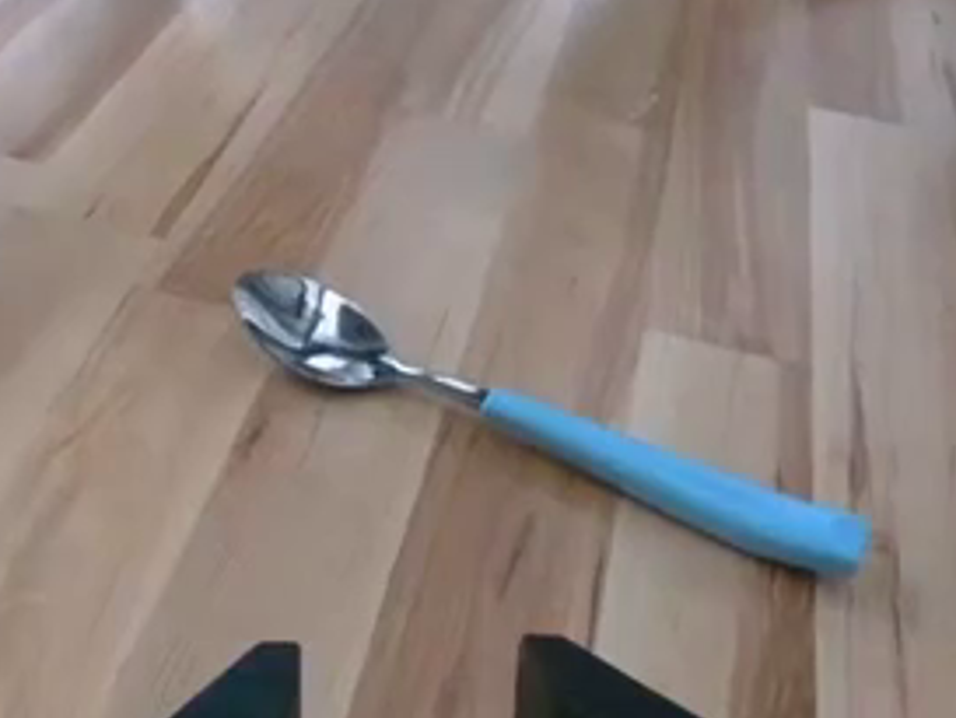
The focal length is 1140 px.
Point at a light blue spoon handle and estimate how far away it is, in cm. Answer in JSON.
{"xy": [782, 527], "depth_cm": 24.1}
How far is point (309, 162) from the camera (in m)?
0.346
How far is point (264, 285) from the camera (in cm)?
28.3
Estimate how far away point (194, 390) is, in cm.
27.3
